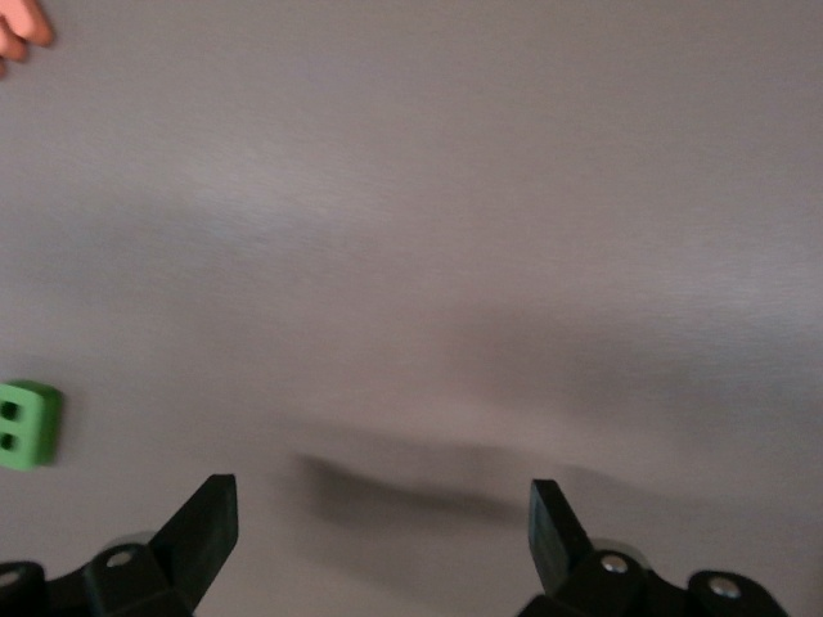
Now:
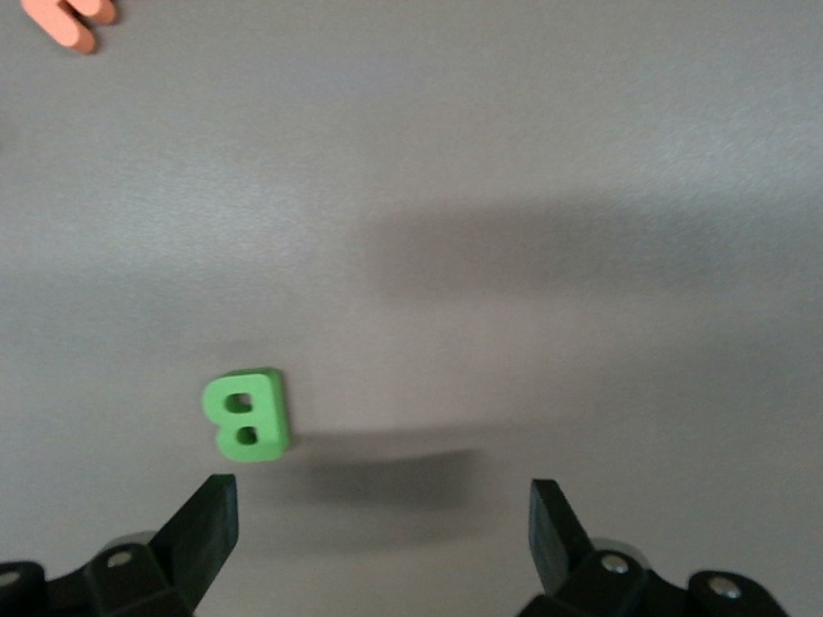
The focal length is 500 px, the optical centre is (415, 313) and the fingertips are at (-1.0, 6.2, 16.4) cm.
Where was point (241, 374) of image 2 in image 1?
[21, 387]
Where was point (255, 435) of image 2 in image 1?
[11, 443]
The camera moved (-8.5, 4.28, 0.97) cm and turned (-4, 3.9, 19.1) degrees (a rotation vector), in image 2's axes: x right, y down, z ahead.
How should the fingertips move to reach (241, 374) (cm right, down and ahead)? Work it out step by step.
Same point in image 1: (21, 387)
Lens distortion: small
Without the rotation = (21, 387) rotated by (4, -3.9, -19.1) degrees = (14, 490)
Disparity in x = 14 - 241 = -227 px
Pixels from centre = 14 - 415 = -401 px
Depth = (focal length * move right - pixels from centre * move ahead) / disparity = (500 * (-8.5) - (-401) * 0.97) / (-227) = (-4250 - (-388.97)) / (-227) = -3861.03 / (-227) = 17.0 cm
Right of the camera = (x - centre x) * depth / focal length = (241 - 415) * 17.0 / 500 = -5.9 cm
Down from the camera = (y - centre y) * depth / focal length = (374 - 313) * 17.0 / 500 = 2.1 cm
From the fingertips = (right, down, depth) - fingertips = (-5.9, 2.1, 17.0) - (-1.0, 6.2, 16.4) = (-4.9, -4.1, 0.6) cm
If I closed now, would that point be between the fingertips? no
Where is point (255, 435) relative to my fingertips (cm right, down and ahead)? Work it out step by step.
Same point in image 1: (11, 443)
Lens distortion: small
Without the rotation = (11, 443) rotated by (4, -3.9, -19.1) degrees = (26, 547)
Disparity in x = 26 - 255 = -229 px
Pixels from centre = 26 - 415 = -389 px
Depth = (focal length * move right - pixels from centre * move ahead) / disparity = (500 * (-8.5) - (-389) * 0.97) / (-229) = (-4250 - (-377.33)) / (-229) = -3872.67 / (-229) = 16.9 cm
Right of the camera = (x - centre x) * depth / focal length = (255 - 415) * 16.9 / 500 = -5.4 cm
Down from the camera = (y - centre y) * depth / focal length = (435 - 313) * 16.9 / 500 = 4.1 cm
From the fingertips = (right, down, depth) - fingertips = (-5.4, 4.1, 16.9) - (-1.0, 6.2, 16.4) = (-4.4, -2.1, 0.5) cm
If I closed now, would that point be between the fingertips? no
